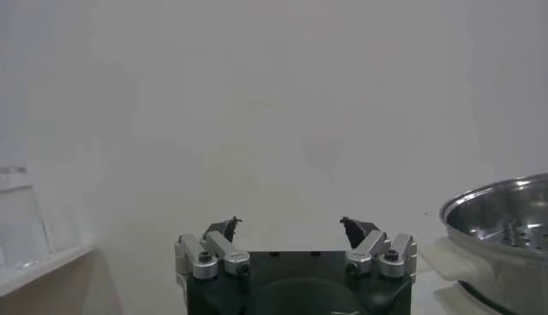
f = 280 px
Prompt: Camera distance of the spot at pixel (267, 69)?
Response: about 61.3 centimeters

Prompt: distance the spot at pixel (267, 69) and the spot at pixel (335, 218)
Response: about 36.7 centimeters

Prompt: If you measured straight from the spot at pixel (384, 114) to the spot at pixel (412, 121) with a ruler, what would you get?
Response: about 6.5 centimeters

